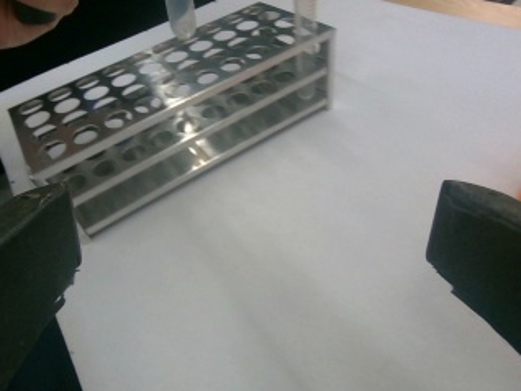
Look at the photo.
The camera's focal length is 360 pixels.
**Question:** Determine whether the test tube at pixel 308,25 or the metal rack is closer to the camera.
**Answer:** metal rack

**Question:** Planning a pinch grasp on the metal rack: how wide is it? I need it in meters. No need to be exact.
**Answer:** 0.11

**Question:** longest dimension the metal rack
I need it in meters. No need to be exact.
**Answer:** 0.24

